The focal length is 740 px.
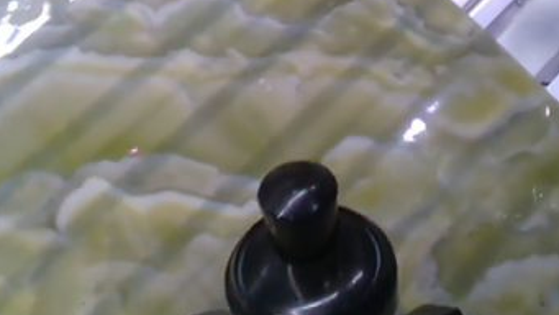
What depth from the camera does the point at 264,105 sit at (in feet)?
1.324

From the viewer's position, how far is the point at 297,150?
0.399 m

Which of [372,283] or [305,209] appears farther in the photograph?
[372,283]

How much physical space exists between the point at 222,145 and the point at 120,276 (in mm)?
83

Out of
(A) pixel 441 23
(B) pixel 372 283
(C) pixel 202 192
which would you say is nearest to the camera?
(B) pixel 372 283

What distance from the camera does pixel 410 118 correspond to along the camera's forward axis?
40.6 cm

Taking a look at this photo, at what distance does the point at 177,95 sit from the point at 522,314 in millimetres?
216

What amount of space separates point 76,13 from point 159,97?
6.5 centimetres

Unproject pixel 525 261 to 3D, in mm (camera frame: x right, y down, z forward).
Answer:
(132, 56, 392)

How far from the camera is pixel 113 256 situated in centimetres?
38.4

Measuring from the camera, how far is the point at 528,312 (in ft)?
1.268

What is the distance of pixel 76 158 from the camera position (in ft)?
1.290

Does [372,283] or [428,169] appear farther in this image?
[428,169]

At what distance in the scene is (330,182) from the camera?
0.248 m

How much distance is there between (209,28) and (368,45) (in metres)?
0.089

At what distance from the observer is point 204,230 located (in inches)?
15.28

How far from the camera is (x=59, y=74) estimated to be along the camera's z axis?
40.2 cm

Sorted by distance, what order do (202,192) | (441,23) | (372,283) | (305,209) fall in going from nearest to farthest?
(305,209) → (372,283) → (202,192) → (441,23)

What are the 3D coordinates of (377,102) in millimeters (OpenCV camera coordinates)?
(55, -30, 407)

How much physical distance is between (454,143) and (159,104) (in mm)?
162

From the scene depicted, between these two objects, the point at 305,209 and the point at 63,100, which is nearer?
the point at 305,209

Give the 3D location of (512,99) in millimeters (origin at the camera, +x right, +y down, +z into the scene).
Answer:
(132, -33, 411)

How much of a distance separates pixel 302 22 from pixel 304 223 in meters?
0.196
